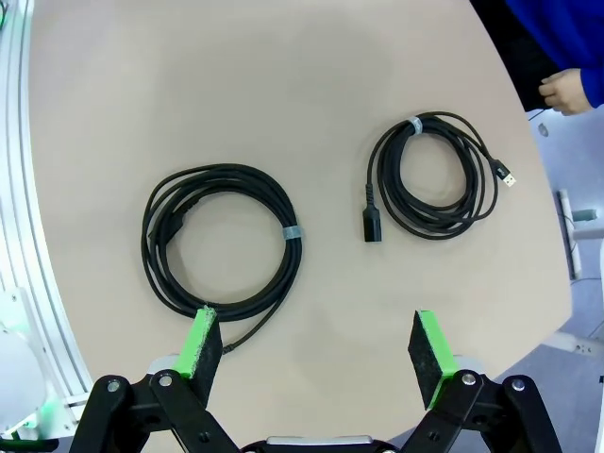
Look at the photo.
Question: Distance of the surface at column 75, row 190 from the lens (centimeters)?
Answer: Close to 28.0 centimeters.

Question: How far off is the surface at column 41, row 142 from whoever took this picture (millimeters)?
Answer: The depth is 273 millimeters.

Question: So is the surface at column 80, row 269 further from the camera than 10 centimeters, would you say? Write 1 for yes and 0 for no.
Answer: 1

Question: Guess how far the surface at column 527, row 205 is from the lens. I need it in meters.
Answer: Somewhere near 0.370 meters.

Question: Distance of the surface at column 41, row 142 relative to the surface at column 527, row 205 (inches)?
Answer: Best guess: 22.6 inches.

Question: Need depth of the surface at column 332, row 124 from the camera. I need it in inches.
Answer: Roughly 12.9 inches from the viewpoint.

